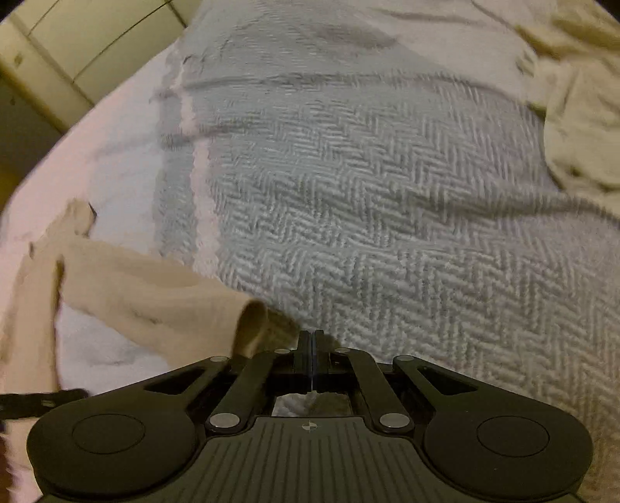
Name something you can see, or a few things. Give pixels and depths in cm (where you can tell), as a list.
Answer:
- grey herringbone blanket (368, 217)
- beige sleeve (147, 294)
- white sheet (116, 155): 47.5 cm
- pale cabinet (78, 50)

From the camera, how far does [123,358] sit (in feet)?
0.87

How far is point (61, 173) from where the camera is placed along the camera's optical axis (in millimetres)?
658

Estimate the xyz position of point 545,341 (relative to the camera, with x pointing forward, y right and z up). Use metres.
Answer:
(0.125, 0.147, -0.040)

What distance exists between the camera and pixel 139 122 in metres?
0.49

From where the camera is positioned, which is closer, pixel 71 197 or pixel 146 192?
pixel 146 192

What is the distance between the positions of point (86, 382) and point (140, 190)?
0.28m

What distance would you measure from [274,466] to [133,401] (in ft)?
0.14

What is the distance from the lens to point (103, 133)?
0.60 m

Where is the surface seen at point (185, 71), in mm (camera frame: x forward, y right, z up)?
(433, -227, 398)

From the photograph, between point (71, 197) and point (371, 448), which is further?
point (71, 197)

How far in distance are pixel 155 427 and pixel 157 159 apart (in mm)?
441

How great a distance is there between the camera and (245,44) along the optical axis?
0.35 metres

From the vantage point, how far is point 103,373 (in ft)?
0.88

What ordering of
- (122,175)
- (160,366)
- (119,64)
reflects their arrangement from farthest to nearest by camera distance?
(119,64)
(122,175)
(160,366)

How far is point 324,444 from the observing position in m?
0.05

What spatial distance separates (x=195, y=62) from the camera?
16.24 inches

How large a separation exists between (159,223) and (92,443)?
32.1cm
